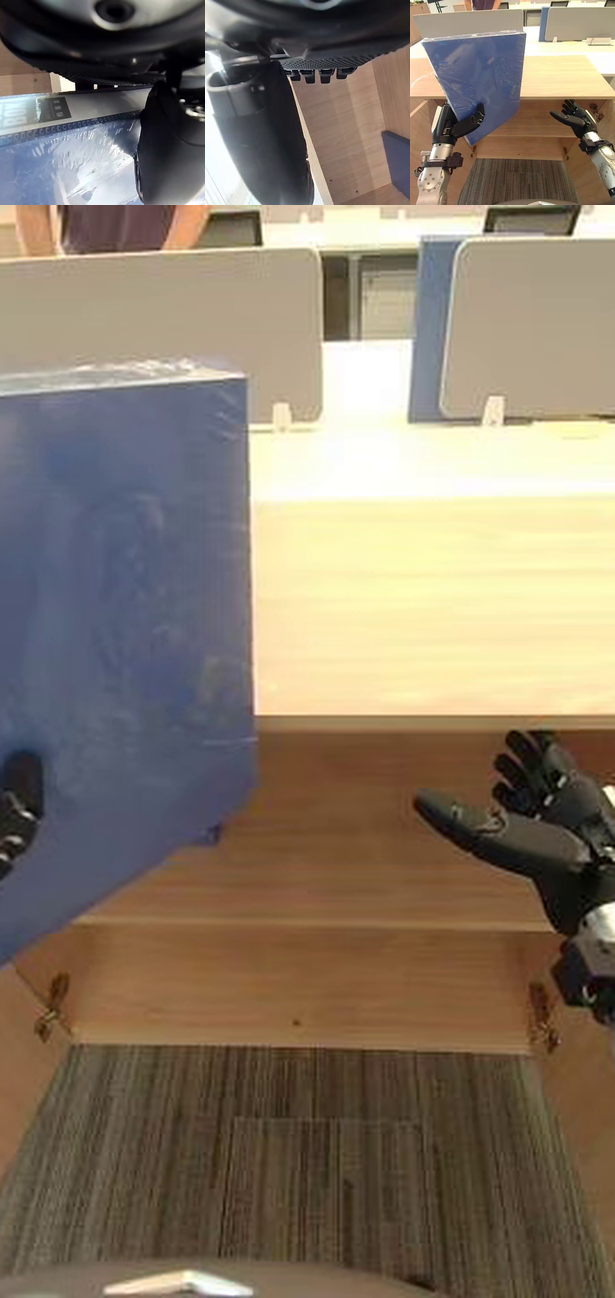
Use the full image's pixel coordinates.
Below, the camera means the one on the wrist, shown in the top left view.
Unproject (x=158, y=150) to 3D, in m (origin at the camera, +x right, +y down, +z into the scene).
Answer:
(0.028, 0.024, 0.061)

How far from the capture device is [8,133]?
0.222 ft

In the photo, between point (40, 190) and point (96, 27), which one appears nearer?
point (96, 27)

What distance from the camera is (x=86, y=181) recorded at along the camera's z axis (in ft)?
0.307

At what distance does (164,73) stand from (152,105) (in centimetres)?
1.7

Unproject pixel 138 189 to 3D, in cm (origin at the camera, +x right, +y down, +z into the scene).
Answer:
(2.8, 7.0, 9.6)

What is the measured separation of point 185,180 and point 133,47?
68mm

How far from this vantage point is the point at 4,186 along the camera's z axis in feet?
0.247

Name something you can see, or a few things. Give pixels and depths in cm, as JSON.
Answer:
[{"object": "folder", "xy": [61, 171], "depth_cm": 8.2}]

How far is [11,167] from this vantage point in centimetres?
7.0

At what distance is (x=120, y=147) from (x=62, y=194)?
5.4 cm

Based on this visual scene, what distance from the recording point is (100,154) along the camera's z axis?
3.33 inches

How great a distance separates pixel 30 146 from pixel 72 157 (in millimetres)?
24

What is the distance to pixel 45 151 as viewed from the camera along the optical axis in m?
0.071

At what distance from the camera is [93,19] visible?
0.044 m

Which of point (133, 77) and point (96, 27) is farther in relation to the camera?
point (133, 77)

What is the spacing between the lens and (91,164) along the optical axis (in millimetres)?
86
